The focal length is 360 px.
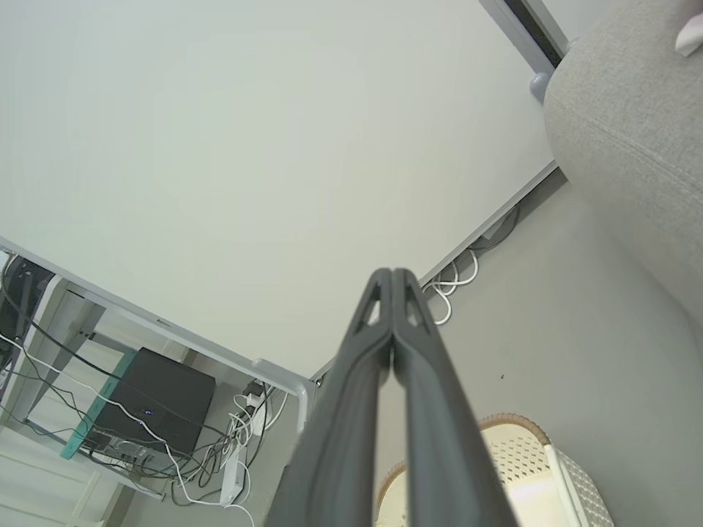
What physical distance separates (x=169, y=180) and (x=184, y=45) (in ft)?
0.806

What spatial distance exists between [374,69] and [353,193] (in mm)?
233

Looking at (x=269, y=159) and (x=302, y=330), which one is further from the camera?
(x=302, y=330)

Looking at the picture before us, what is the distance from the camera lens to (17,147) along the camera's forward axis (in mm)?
694

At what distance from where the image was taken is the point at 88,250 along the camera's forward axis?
0.821m

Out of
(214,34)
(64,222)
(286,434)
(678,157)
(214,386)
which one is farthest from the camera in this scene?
(214,386)

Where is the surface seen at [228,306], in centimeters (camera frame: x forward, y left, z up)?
(90.5, 29.7, -10.4)

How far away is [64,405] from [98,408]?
127 mm

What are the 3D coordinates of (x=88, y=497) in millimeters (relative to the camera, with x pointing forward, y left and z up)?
(2205, 1552, -1382)

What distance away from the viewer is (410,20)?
566 millimetres

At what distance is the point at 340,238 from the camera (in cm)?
79.8

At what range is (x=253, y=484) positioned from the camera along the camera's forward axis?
1163mm

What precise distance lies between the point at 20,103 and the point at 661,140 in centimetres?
91.6

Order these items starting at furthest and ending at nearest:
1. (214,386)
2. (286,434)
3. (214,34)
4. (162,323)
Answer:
(214,386) → (286,434) → (162,323) → (214,34)

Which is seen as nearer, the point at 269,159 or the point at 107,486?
the point at 269,159

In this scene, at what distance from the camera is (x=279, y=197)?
745 millimetres

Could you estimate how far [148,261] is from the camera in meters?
0.835

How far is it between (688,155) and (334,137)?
0.567 meters

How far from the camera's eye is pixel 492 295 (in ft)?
2.436

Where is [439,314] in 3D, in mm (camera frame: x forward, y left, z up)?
(848, -212, -123)

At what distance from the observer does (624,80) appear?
25.7 cm

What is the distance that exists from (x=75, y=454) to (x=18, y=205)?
1.377 m

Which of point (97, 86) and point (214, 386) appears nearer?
point (97, 86)
